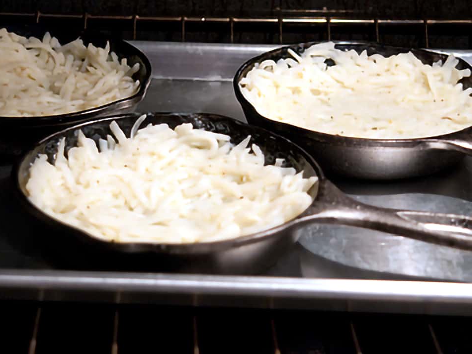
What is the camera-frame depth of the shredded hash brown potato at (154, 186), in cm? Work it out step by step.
Edge pixels: (35, 157), (304, 212)
True span parallel to the image plane ≈ 15.5 cm
Span in pixels = √((304 - 35)² + (212 - 157)²) = 275 px
Focal length ≈ 1440 px
Distance = focal length · true span / span in pixels = 1440 · 15.5 / 275 = 81.2 cm
